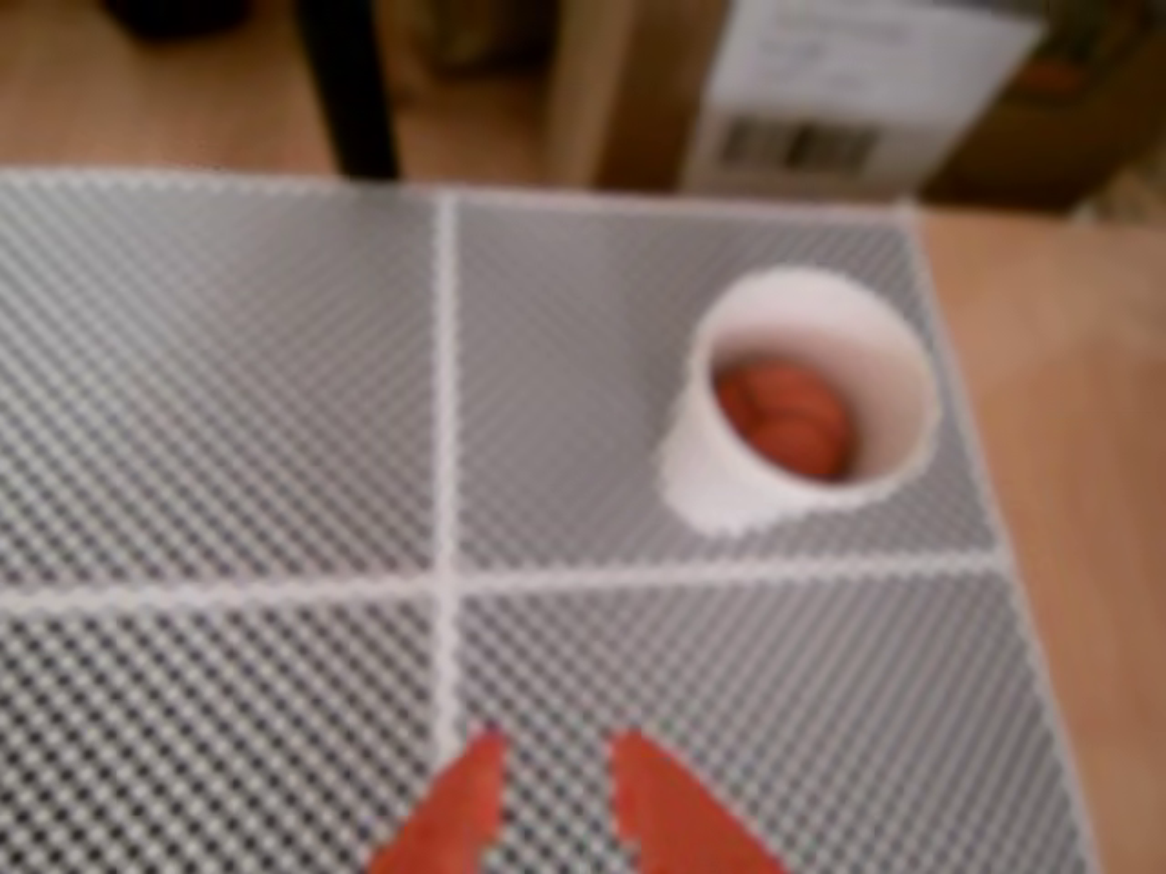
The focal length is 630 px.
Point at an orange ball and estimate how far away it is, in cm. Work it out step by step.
Pixel: (786, 419)
Opposite edges: (719, 373), (855, 451)
Size in pixels = sqrt((855 - 719)^2 + (451 - 373)^2) = 157 px
Physical size ≈ 6.3 cm
Depth = focal length * physical size / size in pixels = 630 * 6.3 / 157 = 25.3 cm
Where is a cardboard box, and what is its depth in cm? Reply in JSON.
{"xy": [859, 81], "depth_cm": 43.1}
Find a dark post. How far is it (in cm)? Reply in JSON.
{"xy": [347, 81], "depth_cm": 27.9}
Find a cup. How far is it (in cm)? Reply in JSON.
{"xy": [729, 476], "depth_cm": 22.5}
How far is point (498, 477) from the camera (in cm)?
28.3
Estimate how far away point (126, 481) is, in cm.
25.5
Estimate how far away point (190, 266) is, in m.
0.284
